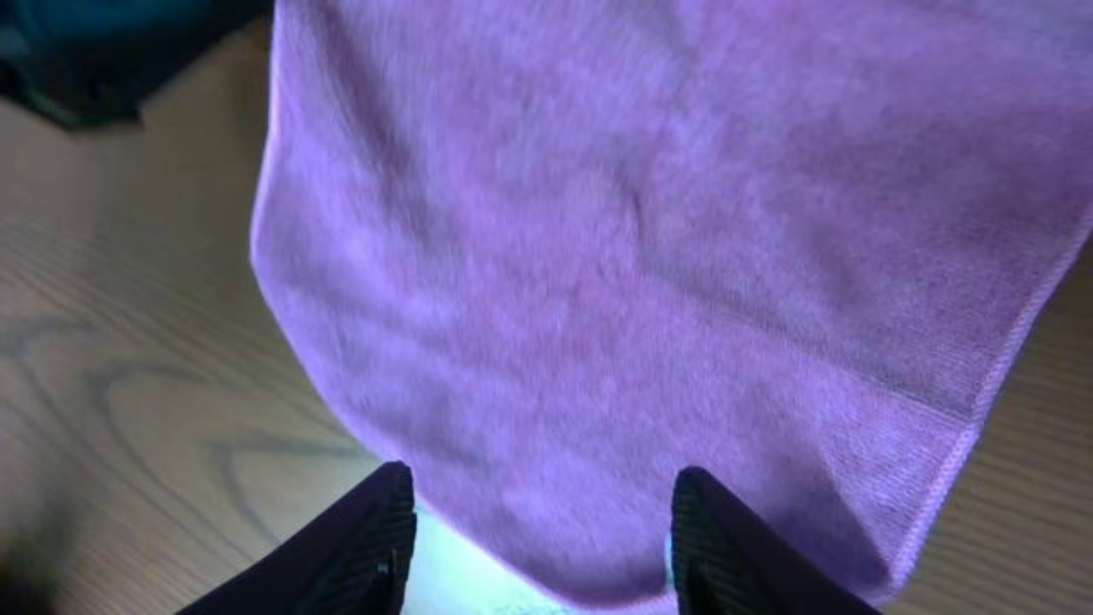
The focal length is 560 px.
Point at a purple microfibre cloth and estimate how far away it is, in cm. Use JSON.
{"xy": [670, 236], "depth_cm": 22.8}
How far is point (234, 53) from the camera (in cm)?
31.3
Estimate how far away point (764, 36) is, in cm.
21.8
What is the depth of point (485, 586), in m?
0.25
